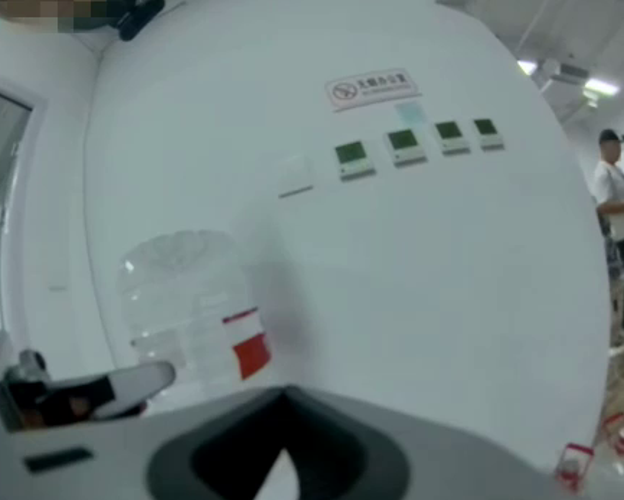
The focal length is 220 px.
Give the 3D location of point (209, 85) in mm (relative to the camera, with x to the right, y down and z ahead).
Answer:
(-322, -571, 612)

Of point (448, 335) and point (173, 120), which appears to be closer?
point (448, 335)

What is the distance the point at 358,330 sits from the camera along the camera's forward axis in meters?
0.445

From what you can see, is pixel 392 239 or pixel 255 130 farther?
pixel 255 130

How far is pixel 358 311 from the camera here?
45.3cm

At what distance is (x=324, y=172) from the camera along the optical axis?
0.513 meters

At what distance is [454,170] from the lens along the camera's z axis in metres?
0.477

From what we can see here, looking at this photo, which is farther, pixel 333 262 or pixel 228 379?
pixel 333 262

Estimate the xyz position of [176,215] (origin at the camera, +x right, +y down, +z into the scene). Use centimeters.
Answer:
(-37.5, -10.8, 54.2)

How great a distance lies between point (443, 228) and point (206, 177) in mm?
600

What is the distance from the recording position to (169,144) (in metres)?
0.591

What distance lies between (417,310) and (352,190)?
298 millimetres

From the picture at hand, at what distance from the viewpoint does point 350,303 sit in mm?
457

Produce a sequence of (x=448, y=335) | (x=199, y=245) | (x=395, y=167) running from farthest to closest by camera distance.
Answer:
(x=395, y=167)
(x=448, y=335)
(x=199, y=245)

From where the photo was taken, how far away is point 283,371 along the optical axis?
1.456 feet

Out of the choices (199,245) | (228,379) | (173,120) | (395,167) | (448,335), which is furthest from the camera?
(173,120)

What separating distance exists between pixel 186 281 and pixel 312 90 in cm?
59.7

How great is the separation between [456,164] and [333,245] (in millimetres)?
360

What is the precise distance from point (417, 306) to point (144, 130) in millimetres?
1019

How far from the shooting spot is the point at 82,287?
49.2 centimetres

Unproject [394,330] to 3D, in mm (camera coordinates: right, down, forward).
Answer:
(179, 167, 436)

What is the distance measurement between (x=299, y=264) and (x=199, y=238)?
0.236 meters

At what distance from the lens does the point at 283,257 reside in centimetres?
49.2
